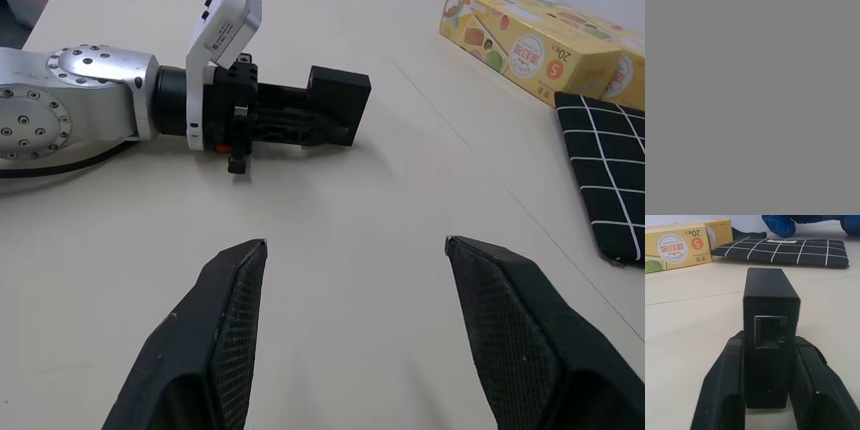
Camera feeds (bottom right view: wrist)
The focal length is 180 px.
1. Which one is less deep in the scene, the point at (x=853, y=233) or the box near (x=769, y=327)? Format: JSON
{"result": "box near (x=769, y=327)"}
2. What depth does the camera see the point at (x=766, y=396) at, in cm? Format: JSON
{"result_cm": 8.0}
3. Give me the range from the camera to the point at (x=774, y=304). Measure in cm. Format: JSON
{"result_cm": 6.6}
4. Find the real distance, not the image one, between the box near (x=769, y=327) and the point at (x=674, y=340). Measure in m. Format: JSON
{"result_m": 0.101}
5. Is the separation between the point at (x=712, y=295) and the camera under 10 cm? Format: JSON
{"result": false}
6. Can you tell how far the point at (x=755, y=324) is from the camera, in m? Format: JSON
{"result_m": 0.068}
